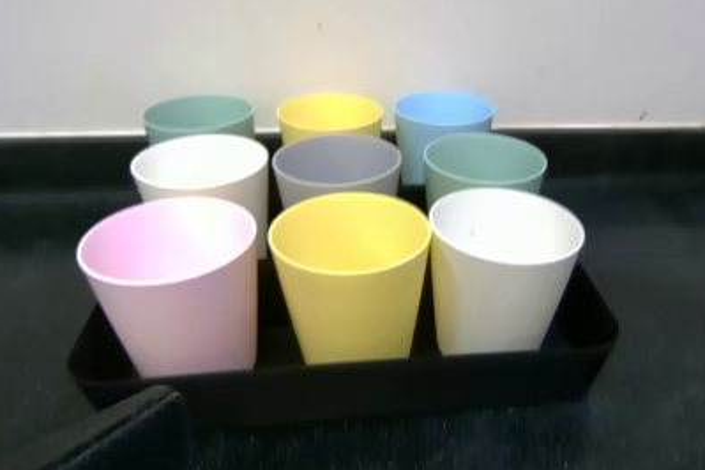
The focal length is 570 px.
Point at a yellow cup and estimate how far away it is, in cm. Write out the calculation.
Location: (348, 237)
Opposite edges: (346, 192), (358, 360)
Apparent span = √((358 - 346)² + (360 - 192)²) = 168 px
Real span ≈ 8.5 cm
Depth = focal length · real span / apparent span = 570 · 8.5 / 168 = 28.8 cm
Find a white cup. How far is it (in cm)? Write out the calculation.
Location: (495, 239)
Opposite edges: (505, 189), (511, 349)
Apparent span = √((511 - 505)² + (349 - 189)²) = 160 px
Real span ≈ 8.3 cm
Depth = focal length · real span / apparent span = 570 · 8.3 / 160 = 29.6 cm
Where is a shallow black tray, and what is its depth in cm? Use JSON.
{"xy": [287, 391], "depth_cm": 26.4}
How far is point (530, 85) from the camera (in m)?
0.48
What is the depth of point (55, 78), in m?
0.43
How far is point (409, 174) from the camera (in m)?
0.42
